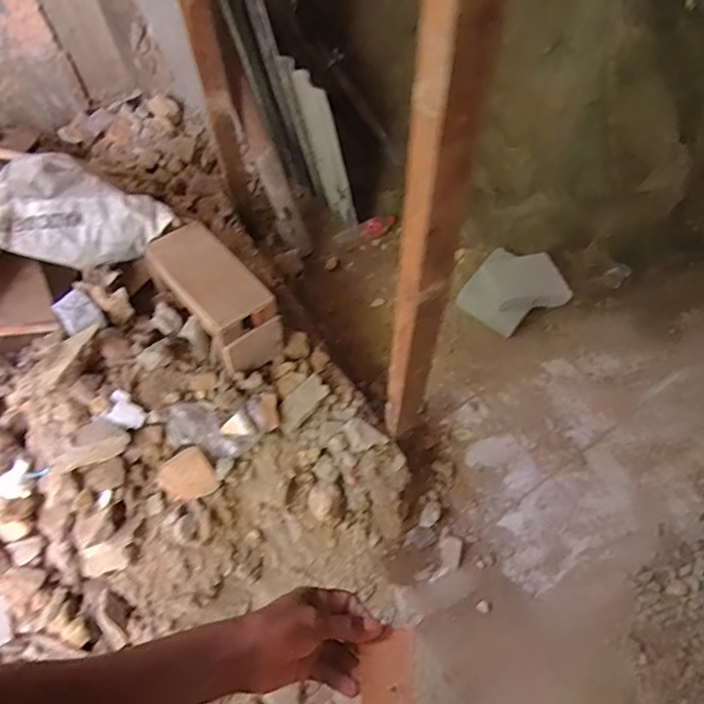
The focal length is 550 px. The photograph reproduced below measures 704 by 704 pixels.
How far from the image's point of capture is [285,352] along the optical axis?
1.372 meters

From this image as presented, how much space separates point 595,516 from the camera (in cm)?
138.6

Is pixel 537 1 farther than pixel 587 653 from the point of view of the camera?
Yes

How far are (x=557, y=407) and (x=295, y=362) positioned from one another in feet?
2.488

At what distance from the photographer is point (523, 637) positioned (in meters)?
1.261

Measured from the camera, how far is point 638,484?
4.667 feet

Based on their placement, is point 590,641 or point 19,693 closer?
point 19,693

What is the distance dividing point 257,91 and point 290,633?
1529 millimetres

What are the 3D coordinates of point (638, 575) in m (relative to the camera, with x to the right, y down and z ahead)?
(0.683, 0.534, 1.302)

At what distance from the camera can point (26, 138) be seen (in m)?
1.752

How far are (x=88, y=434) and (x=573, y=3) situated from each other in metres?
1.658

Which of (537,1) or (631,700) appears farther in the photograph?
(537,1)

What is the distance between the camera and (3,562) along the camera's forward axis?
45.58 inches

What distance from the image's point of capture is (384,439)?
4.116 feet

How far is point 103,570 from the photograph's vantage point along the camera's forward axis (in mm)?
1175

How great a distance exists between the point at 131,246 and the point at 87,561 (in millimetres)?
723

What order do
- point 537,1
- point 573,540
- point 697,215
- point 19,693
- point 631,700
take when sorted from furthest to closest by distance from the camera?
1. point 697,215
2. point 537,1
3. point 573,540
4. point 631,700
5. point 19,693

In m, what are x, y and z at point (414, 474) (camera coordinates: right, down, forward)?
(0.163, 0.319, 1.419)

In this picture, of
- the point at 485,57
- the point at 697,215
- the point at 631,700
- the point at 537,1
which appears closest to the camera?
the point at 485,57

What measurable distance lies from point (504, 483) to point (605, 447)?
302mm

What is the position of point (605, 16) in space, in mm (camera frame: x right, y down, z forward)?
(696, -921, 1497)

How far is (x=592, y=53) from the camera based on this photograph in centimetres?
152.2

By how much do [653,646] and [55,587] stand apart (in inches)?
52.19
